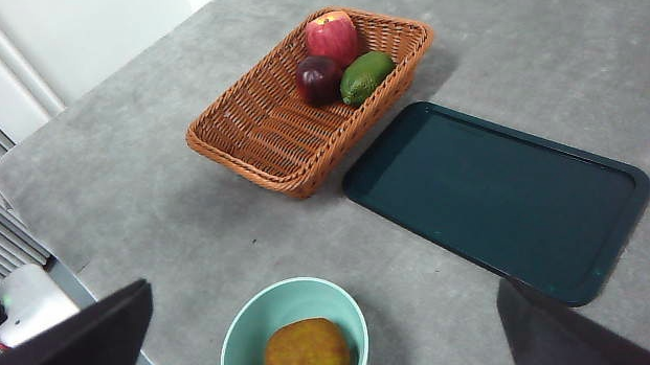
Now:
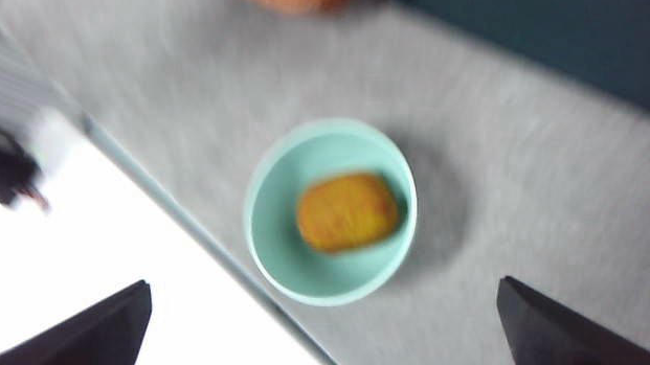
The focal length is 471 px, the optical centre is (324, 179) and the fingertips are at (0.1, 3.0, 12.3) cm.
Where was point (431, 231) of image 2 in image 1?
out of view
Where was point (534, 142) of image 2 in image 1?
[454, 307]
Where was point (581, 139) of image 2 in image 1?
[488, 306]
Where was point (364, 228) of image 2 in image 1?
out of view
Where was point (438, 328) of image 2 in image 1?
out of view
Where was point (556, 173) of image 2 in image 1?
[471, 332]
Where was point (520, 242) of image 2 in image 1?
out of view
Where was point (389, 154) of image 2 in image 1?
[347, 304]
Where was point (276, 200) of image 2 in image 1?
[247, 341]
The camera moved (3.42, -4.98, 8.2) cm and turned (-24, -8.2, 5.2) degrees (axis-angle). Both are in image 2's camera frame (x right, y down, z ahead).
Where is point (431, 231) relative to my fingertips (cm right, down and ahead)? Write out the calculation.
In image 1: out of view, so can't triangulate
Depth by eye ≈ 32.7 cm
Right of the camera = (x - centre x) · depth / focal length = (431 - 324) · 32.7 / 471 = 7.4 cm
Down from the camera = (y - centre y) · depth / focal length = (231 - 179) · 32.7 / 471 = 3.6 cm
Offset = (right, down, depth) - fingertips = (7.4, 3.6, 32.7) - (0.1, 3.0, 12.3) = (7.3, 0.6, 20.4) cm
Between the fingers? no
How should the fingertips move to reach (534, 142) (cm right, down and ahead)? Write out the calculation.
In image 1: (454, 307)
Lens distortion: small
Corrected for the turn = (454, 307) rotated by (24, 8.2, -5.2) degrees = (530, 91)
Shift in y = 91 - 142 = -51 px
Pixels from centre = 91 - 179 = -88 px
Depth = (focal length · move down - pixels from centre · move ahead) / shift = (471 · (-4.98) - (-88) · 8.2) / (-51) = (-2345.58 - (-721.6)) / (-51) = -1623.98 / (-51) = 31.8 cm
Right of the camera = (x - centre x) · depth / focal length = (534 - 324) · 31.8 / 471 = 14.2 cm
Down from the camera = (y - centre y) · depth / focal length = (142 - 179) · 31.8 / 471 = -2.5 cm
Offset = (right, down, depth) - fingertips = (14.2, -2.5, 31.8) - (0.1, 3.0, 12.3) = (14.1, -5.5, 19.5) cm
Between the fingers? no
